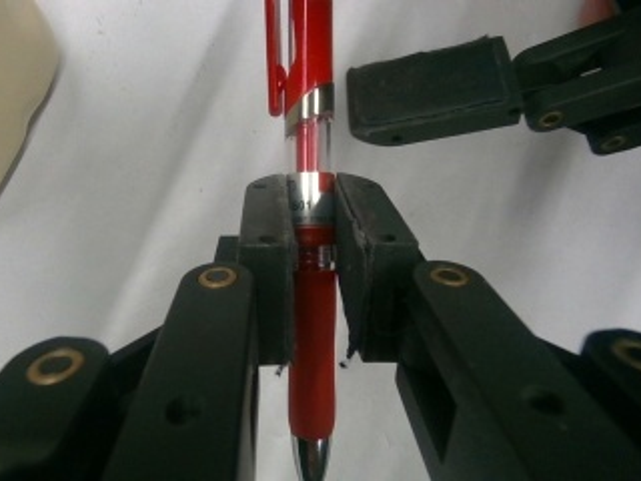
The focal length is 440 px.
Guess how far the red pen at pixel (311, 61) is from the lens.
It's 0.091 m away.

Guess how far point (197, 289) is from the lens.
It's 0.071 m away.

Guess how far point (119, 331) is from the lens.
It's 0.140 m away.

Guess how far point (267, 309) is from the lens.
It's 0.079 m away.

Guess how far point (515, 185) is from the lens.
It's 0.166 m away.

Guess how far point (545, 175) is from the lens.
It's 0.169 m away.

